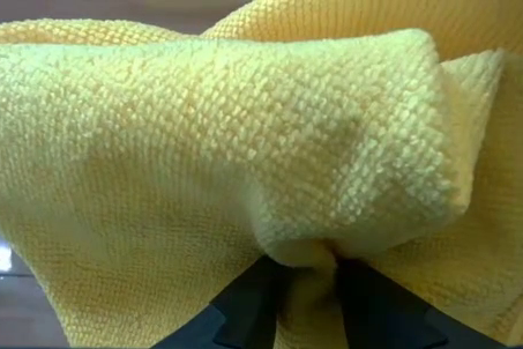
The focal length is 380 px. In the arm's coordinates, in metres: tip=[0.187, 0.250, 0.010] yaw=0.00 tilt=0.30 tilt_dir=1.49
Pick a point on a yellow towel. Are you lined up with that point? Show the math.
Yellow towel: pixel (252, 150)
Where the gripper would land: (313, 276)
Offset right in the image ≈ -0.016 m
Offset up in the image ≈ 0.033 m
Image right, in the arm's axes = (cos(yaw), sin(yaw)) = (cos(0.00), sin(0.00)) = (1.000, 0.000)
Image up, in the arm's axes = (-sin(yaw), cos(yaw)) = (0.000, 1.000)
Move = offset right · image right + offset up · image up = -0.016 · (1.000, 0.000) + 0.033 · (0.000, 1.000) = (-0.016, 0.033) m
Target = tip + move = (0.187, 0.250) + (-0.016, 0.033) = (0.171, 0.283) m
Distance to move = √((-0.016)² + 0.033²) = 0.037 m
Lined up (within 0.02 m)? 0.037 ≥ 0.02, so no
